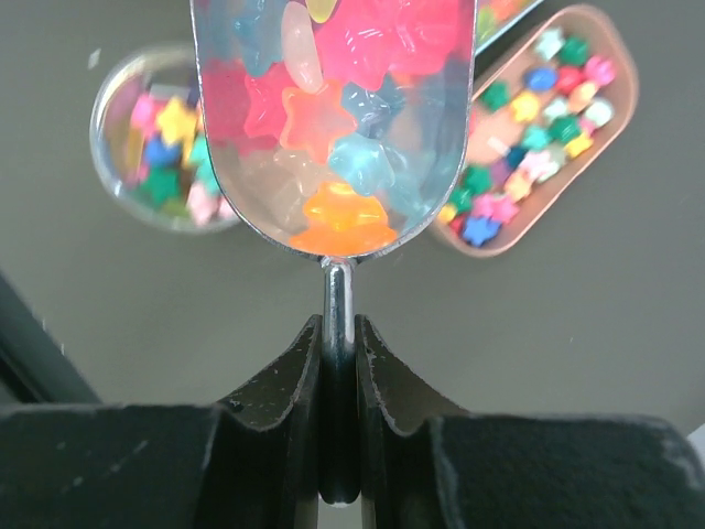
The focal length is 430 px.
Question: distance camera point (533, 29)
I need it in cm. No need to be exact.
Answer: The depth is 31 centimeters.

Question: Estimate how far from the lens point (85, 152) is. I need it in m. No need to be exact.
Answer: Roughly 0.27 meters from the viewpoint.

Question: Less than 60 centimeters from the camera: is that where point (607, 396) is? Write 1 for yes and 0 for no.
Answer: 1

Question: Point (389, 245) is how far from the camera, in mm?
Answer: Looks like 114 millimeters.

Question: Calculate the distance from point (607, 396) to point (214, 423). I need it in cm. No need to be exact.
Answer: Just about 48 centimeters.

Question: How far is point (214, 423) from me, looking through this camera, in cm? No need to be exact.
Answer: Its depth is about 3 centimeters.

